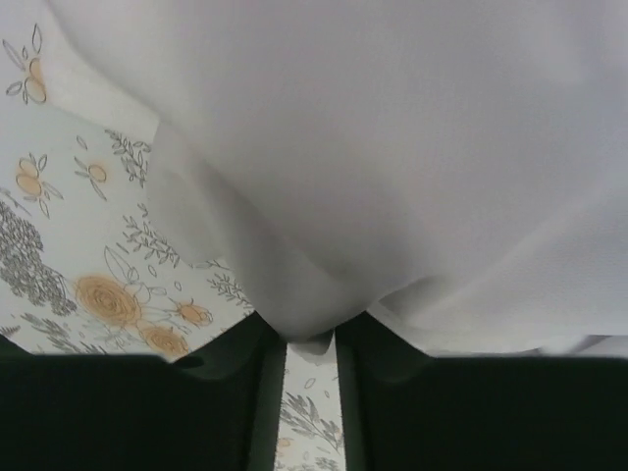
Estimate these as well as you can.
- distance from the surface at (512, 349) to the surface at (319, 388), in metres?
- 0.113 m
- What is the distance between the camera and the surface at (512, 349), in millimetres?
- 192 mm
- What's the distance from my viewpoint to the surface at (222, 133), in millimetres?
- 155 mm
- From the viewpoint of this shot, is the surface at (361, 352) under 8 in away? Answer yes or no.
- Yes
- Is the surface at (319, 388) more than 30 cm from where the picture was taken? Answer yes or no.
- No
